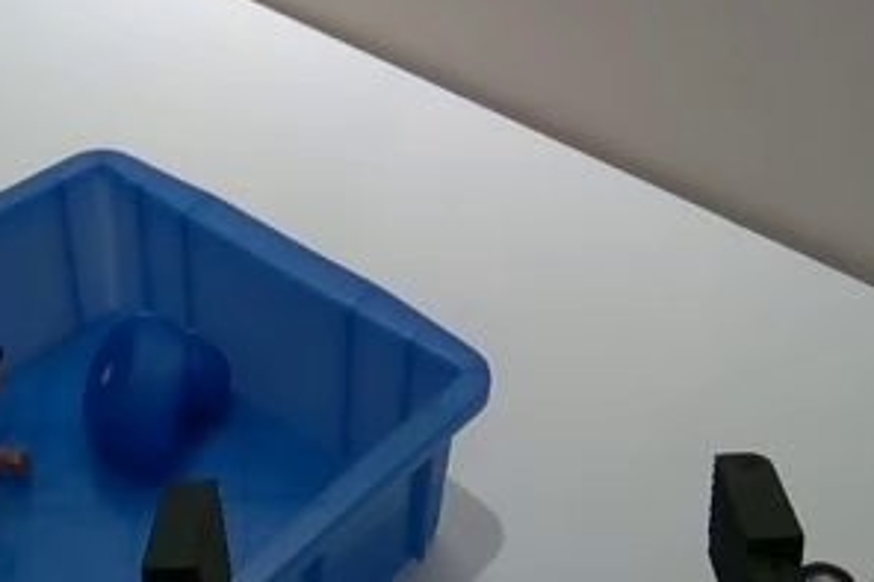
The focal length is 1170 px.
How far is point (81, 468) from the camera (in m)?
0.38
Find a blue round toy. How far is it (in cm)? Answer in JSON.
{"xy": [160, 379], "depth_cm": 37.8}
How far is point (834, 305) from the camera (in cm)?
49.1
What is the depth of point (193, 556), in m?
0.16
